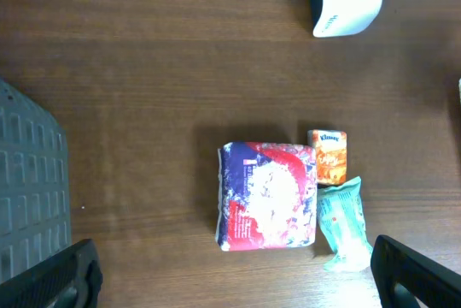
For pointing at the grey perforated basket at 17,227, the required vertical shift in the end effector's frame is down.
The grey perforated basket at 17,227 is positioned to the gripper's left.
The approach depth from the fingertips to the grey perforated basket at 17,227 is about 4.4 in.
